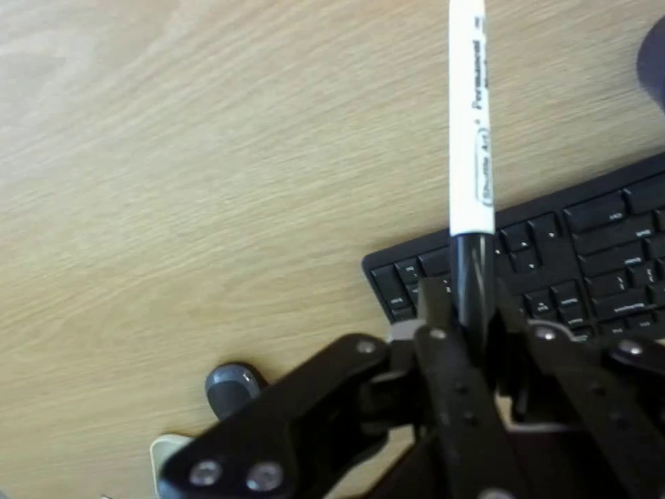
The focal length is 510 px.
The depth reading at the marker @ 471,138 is fourteen centimetres.
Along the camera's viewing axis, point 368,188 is thirty-nine centimetres out.
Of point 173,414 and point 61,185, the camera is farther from point 173,414.
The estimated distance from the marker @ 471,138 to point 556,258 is twenty-six centimetres.
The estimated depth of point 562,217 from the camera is thirty-five centimetres.
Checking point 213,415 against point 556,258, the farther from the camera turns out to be point 213,415.
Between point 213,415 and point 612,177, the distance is forty-five centimetres.
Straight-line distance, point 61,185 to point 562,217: thirty-nine centimetres.
